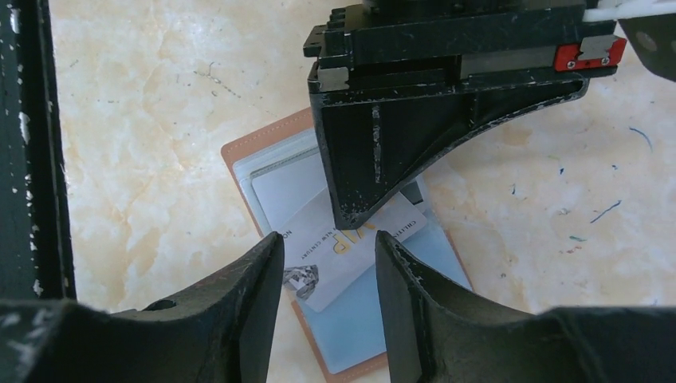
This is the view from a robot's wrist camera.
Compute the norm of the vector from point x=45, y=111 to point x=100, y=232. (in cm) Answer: about 8.0 cm
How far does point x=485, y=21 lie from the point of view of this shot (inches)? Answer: about 3.8 in
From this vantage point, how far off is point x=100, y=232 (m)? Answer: about 0.203 m
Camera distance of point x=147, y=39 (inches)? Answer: about 8.2 in
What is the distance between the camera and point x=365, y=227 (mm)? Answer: about 193 mm
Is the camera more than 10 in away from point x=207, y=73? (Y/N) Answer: N
